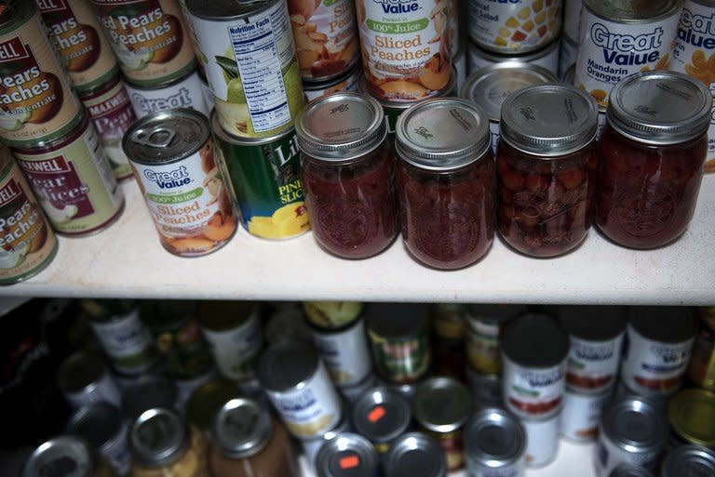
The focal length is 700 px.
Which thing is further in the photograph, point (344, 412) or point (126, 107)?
point (344, 412)

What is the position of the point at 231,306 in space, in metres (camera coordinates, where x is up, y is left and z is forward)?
(-0.12, 0.23, 1.28)

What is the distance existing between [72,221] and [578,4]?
741 millimetres

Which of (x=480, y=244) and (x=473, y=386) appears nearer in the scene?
(x=480, y=244)

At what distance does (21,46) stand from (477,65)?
577 mm

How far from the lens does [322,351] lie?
4.01 feet

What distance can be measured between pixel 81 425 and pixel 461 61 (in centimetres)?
94

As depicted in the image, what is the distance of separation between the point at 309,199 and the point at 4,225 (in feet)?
1.29

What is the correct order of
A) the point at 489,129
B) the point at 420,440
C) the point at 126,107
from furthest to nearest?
the point at 420,440, the point at 126,107, the point at 489,129

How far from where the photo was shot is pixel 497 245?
900 millimetres

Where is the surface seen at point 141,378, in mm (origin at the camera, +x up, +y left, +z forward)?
(-277, 426, 1383)

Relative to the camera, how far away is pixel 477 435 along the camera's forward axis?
1.19m

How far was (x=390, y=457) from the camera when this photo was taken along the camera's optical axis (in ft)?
3.89

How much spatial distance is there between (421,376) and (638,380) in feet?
1.22

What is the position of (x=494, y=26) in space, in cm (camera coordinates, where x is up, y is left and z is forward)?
(28, -18, 92)

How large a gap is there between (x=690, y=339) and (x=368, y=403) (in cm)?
54

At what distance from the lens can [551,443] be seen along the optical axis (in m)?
1.26

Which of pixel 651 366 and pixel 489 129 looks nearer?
pixel 489 129

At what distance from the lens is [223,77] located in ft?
2.62

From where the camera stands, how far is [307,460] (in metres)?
1.34

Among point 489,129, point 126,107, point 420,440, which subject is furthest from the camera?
point 420,440

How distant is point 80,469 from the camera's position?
114cm

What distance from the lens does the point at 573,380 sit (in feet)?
3.97
